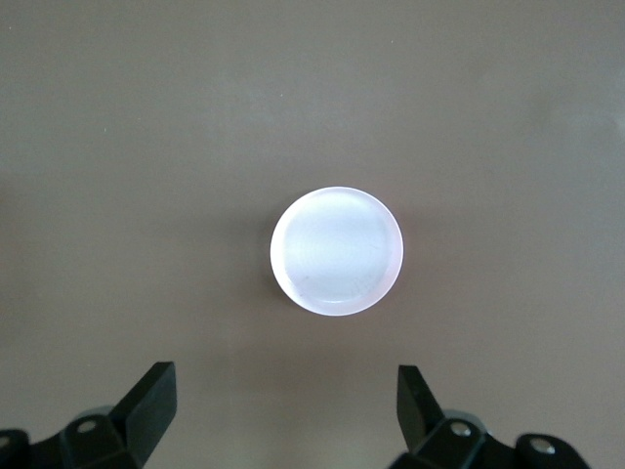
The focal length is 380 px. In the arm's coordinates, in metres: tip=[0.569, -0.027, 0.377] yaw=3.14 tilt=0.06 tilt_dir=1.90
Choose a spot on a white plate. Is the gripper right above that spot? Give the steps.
White plate: pixel (337, 246)
Spot straight below the gripper: (299, 233)
Gap right in the image ~ 0.054 m
Gap up in the image ~ -0.021 m
Image right, in the arm's axes = (cos(yaw), sin(yaw)) = (cos(3.14), sin(3.14)) = (-1.000, 0.002)
Image up, in the arm's axes = (-sin(yaw), cos(yaw)) = (-0.002, -1.000)
Move = gap right * image right + gap up * image up = 0.054 * (-1.000, 0.002) + (-0.021) * (-0.002, -1.000) = (-0.054, 0.021) m
Target = tip + move = (0.569, -0.027) + (-0.054, 0.021) = (0.515, -0.006) m
Length of the move = sqrt((-0.054)**2 + 0.021**2) = 0.058 m
Lined up (within 0.02 m)? 0.058 >= 0.02, so no
